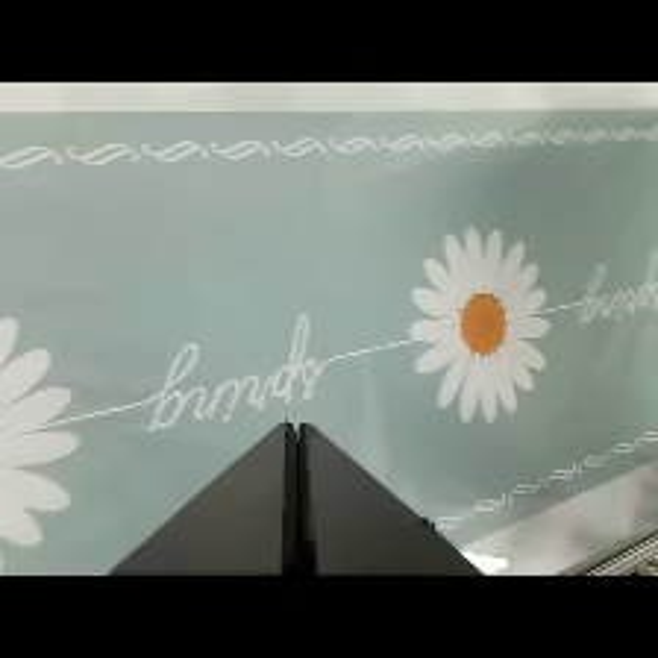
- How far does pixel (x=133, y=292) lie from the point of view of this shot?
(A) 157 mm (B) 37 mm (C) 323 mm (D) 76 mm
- C
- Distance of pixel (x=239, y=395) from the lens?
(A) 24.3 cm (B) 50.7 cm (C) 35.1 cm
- C
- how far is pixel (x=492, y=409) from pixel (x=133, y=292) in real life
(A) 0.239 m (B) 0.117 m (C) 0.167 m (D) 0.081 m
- A
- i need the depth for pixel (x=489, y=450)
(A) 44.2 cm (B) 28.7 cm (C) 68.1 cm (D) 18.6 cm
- A
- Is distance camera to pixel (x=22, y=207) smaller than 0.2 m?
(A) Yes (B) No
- B
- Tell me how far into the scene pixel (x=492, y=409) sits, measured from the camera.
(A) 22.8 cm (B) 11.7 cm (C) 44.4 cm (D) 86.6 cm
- C
